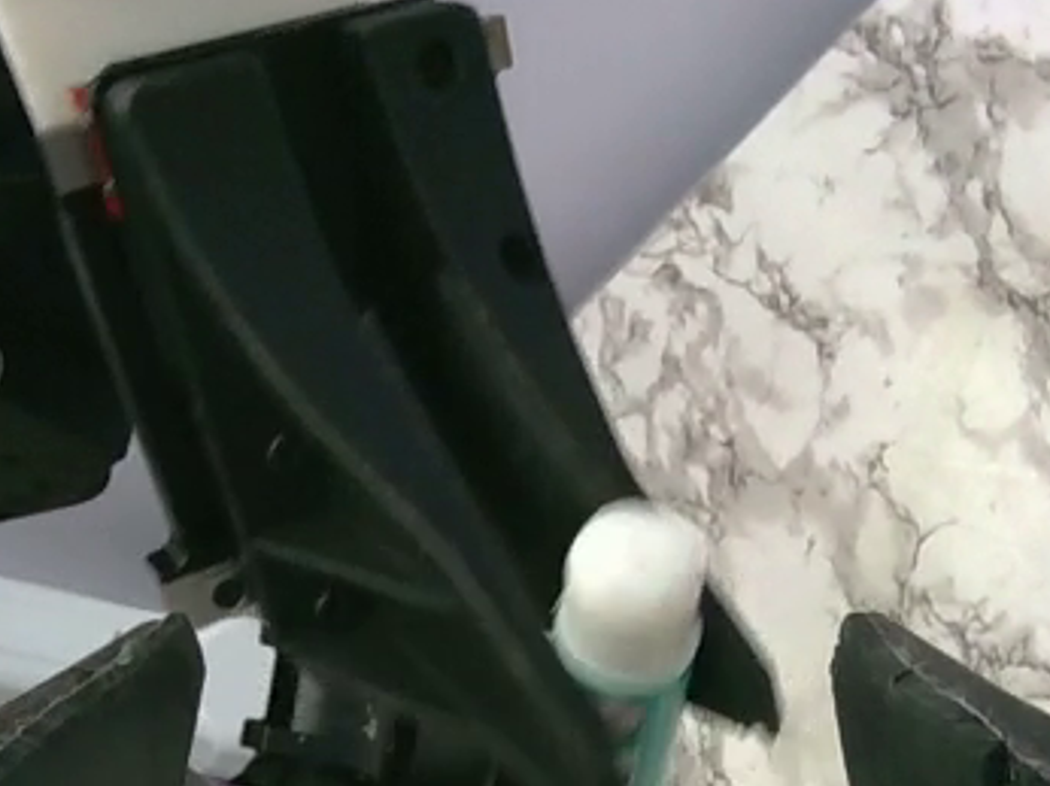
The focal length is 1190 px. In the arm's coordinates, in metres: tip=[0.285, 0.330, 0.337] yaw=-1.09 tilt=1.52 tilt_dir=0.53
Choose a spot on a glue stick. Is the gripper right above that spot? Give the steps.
Glue stick: pixel (626, 626)
Where the gripper would land: (596, 682)
Gap right in the picture ≈ 0.009 m
Gap up in the picture ≈ 0.003 m
Picture right, in the arm's axes = (cos(yaw), sin(yaw)) = (cos(-1.09), sin(-1.09)) = (0.462, -0.887)
Picture up, in the arm's axes = (-sin(yaw), cos(yaw)) = (0.887, 0.462)
Move = gap right · picture right + gap up · picture up = 0.009 · (0.462, -0.887) + 0.003 · (0.887, 0.462) = (0.007, -0.007) m
New position = tip + move = (0.285, 0.330) + (0.007, -0.007) = (0.292, 0.323) m
Length of the move = √(0.007² + (-0.007)²) = 0.010 m
Lined up (within 0.02 m)? 0.010 < 0.02, so yes
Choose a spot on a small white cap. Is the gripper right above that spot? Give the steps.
Small white cap: pixel (641, 559)
Where the gripper would land: (596, 682)
Gap right in the picture ≈ 0.015 m
Gap up in the picture ≈ 0.009 m
Picture right, in the arm's axes = (cos(yaw), sin(yaw)) = (cos(-1.09), sin(-1.09)) = (0.462, -0.887)
Picture up, in the arm's axes = (-sin(yaw), cos(yaw)) = (0.887, 0.462)
Move = gap right · picture right + gap up · picture up = 0.015 · (0.462, -0.887) + 0.009 · (0.887, 0.462) = (0.015, -0.009) m
New position = tip + move = (0.285, 0.330) + (0.015, -0.009) = (0.300, 0.321) m
Length of the move = √(0.015² + (-0.009)²) = 0.017 m
Lined up (within 0.02 m)? 0.017 < 0.02, so yes
